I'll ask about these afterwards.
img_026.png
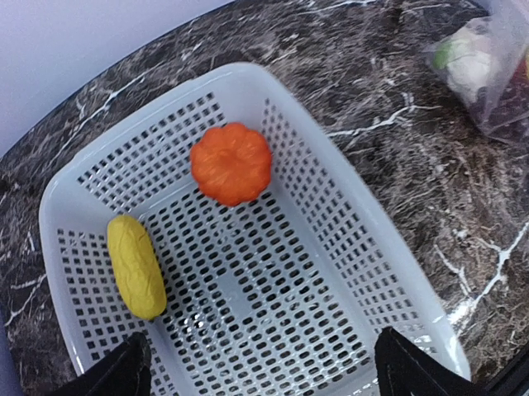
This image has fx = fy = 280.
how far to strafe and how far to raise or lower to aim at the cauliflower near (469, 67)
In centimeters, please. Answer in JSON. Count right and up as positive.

{"right_cm": 24.9, "up_cm": 13.1}

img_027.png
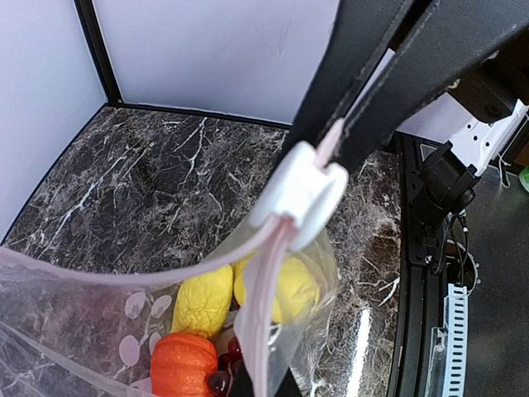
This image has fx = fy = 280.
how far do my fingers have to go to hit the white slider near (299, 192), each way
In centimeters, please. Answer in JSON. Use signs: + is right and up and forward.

{"right_cm": 0.4, "up_cm": 7.1, "forward_cm": -2.4}

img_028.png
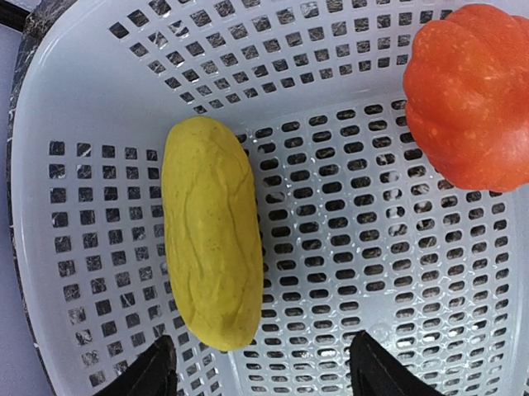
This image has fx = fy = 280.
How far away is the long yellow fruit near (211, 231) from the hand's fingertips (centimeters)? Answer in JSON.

{"answer_cm": 5.2}

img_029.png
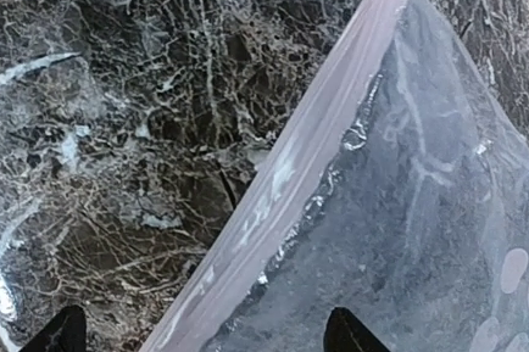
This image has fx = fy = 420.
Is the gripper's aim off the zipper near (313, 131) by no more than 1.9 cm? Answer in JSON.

{"answer": false}

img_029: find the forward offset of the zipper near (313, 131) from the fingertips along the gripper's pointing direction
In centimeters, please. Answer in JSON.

{"answer_cm": 10.0}

